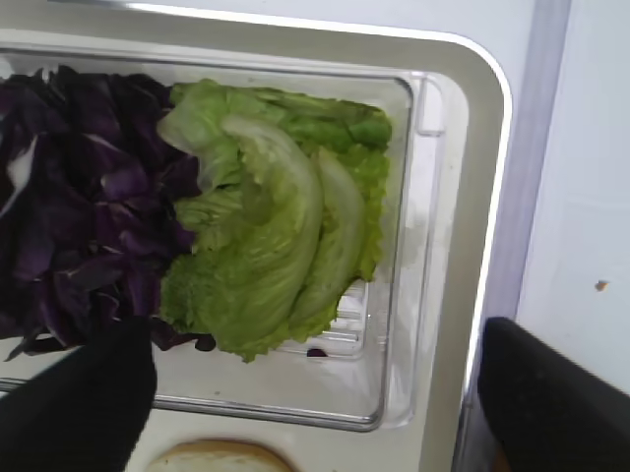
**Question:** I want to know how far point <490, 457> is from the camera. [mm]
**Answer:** about 219 mm

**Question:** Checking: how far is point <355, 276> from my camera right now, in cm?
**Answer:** about 21.2 cm

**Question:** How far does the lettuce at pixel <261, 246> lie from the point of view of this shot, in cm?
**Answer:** about 19.4 cm

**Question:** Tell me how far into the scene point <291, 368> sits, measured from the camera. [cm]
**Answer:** about 23.6 cm

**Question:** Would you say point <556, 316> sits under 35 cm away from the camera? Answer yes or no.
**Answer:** yes

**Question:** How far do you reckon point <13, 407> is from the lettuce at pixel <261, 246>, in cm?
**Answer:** about 12.1 cm

